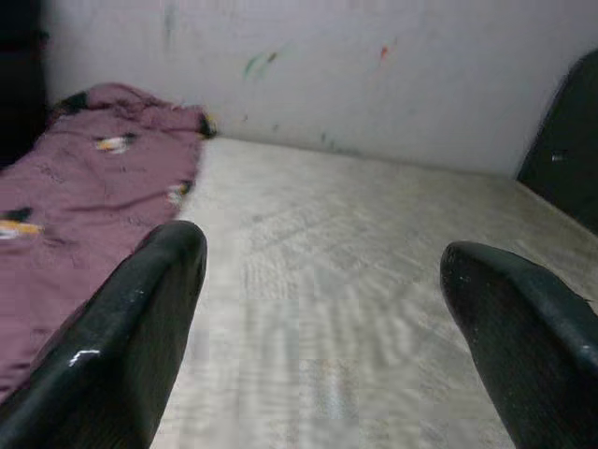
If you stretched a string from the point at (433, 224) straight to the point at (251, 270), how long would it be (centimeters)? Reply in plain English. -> The Euclidean distance from the point at (433, 224) to the point at (251, 270) measures 59 cm.
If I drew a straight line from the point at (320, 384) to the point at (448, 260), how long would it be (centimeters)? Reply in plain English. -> Going straight from the point at (320, 384) to the point at (448, 260) covers 52 cm.
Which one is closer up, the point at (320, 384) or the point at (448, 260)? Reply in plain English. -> Of the point at (320, 384) and the point at (448, 260), the one in front from the camera's view is the point at (448, 260).
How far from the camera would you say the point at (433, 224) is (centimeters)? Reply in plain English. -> The z-distance from the camera to the point at (433, 224) is 110 cm.
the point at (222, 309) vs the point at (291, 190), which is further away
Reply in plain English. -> Of the point at (222, 309) and the point at (291, 190), the one sitting further away is the point at (291, 190).
